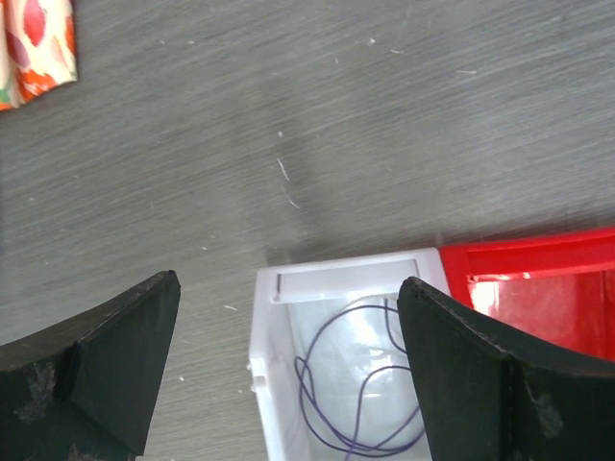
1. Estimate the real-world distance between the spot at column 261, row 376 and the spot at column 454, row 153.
About 19.3 cm, straight-line.
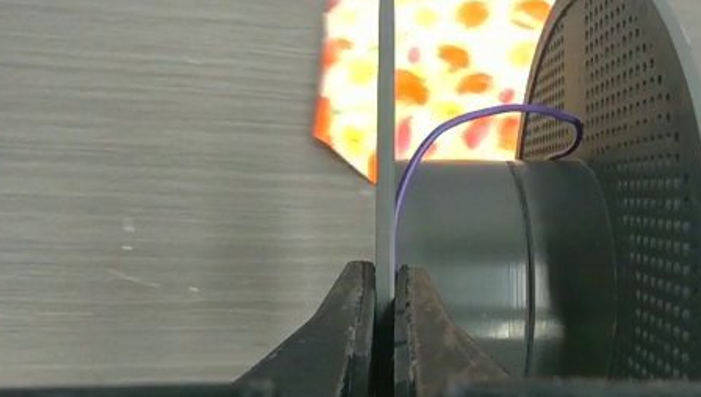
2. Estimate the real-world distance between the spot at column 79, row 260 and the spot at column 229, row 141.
About 14.0 cm, straight-line.
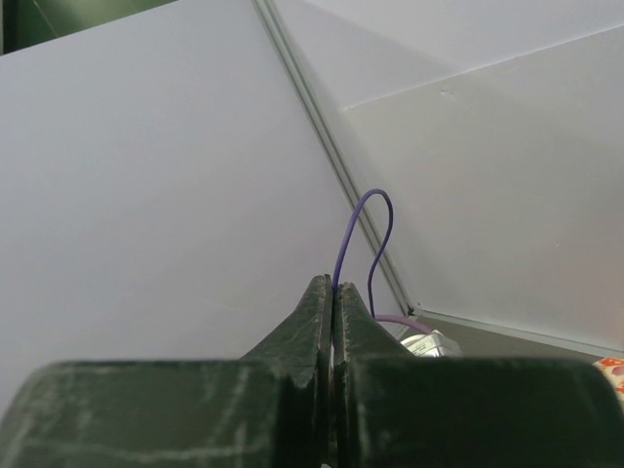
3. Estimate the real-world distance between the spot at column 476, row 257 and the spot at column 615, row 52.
About 49.0 cm, straight-line.
